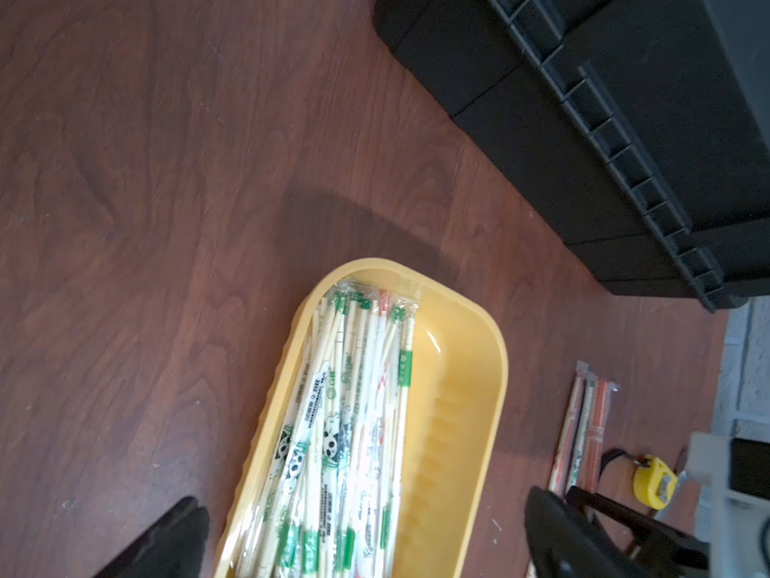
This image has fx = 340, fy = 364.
Q: What's the approach distance from the fingertips to the black toolbox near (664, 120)? [millimeters]
A: 176
Q: How much further along its pointing direction must the tool tip go to reach the level of the yellow tray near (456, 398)? [millimeters]
A: 154
Q: Vertical offset of the black toolbox w.r.t. gripper axis, end-effector frame. [millimeters] Positive means down.
A: -89
Q: Find the left/right offset of the black toolbox relative to the tips of the gripper. [millimeters] Use signs: + is right.
A: 184
Q: Where does the yellow tray sit laterally compared with the fingertips? [millimeters] Use signs: + is right.
A: 69
